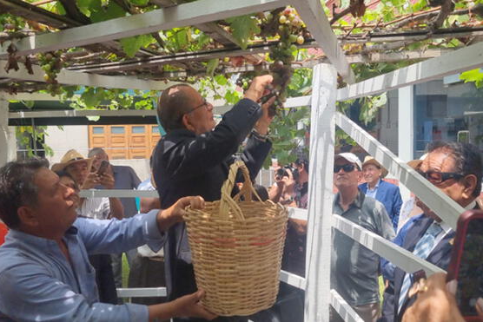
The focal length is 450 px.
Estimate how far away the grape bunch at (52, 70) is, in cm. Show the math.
Edge pixels: (47, 51), (58, 94)
Actual size ≈ 24.2 cm
Size in pixels = √((58 − 47)² + (94 − 51)²) = 44 px
Depth = focal length × actual size / size in pixels = 450 × 24.2 / 44 = 247.5 cm
